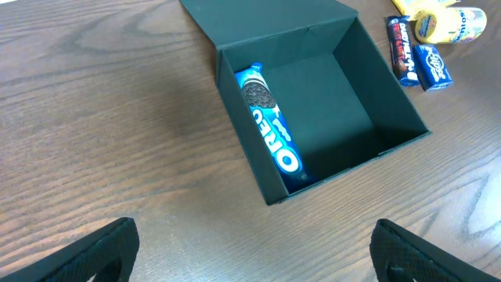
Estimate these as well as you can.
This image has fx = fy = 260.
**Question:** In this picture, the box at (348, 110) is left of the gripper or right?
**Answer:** right

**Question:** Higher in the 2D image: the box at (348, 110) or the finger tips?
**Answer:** the box at (348, 110)

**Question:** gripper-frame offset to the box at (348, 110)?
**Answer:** right: 5.7 inches, then down: 2.1 inches, then forward: 11.5 inches

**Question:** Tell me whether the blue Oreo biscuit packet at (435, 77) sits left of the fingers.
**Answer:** no

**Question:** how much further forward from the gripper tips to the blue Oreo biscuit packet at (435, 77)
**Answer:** 13.1 inches

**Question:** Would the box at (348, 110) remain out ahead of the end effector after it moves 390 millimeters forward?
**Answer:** no

